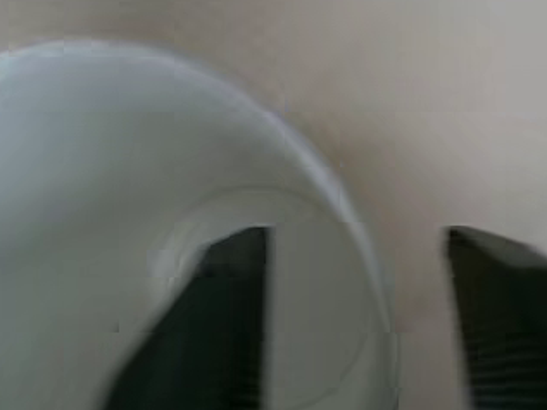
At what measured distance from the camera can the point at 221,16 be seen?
0.540ft

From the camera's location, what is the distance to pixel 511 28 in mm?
151

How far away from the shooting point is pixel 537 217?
5.73 inches

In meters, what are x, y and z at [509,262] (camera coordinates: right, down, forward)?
(0.029, 0.007, 0.082)

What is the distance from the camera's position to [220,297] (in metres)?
0.07

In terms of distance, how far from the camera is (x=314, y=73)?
157 mm

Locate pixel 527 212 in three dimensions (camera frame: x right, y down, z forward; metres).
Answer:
(0.055, 0.002, 0.146)

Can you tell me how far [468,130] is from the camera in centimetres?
15.0

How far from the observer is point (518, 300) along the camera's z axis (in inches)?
3.00

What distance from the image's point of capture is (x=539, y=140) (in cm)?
14.8

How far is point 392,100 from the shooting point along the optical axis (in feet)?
0.51
